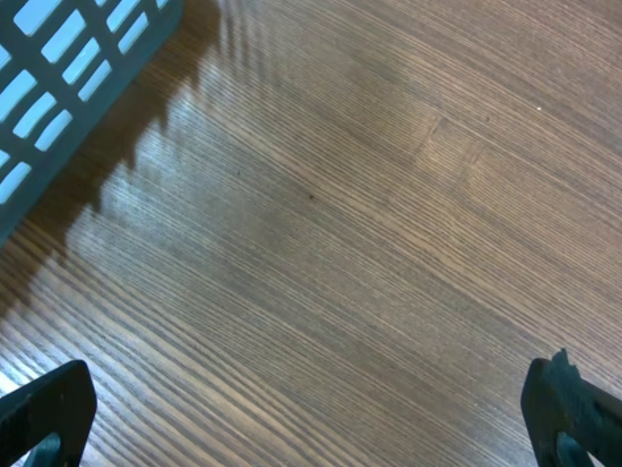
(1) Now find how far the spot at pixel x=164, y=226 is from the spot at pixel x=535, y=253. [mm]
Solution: Around 256 millimetres.
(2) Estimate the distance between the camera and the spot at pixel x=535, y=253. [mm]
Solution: Around 299 millimetres.
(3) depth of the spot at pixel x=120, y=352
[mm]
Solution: It's 267 millimetres away.
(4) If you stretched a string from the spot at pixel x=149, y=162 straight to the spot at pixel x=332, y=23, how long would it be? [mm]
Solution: Just about 168 millimetres.
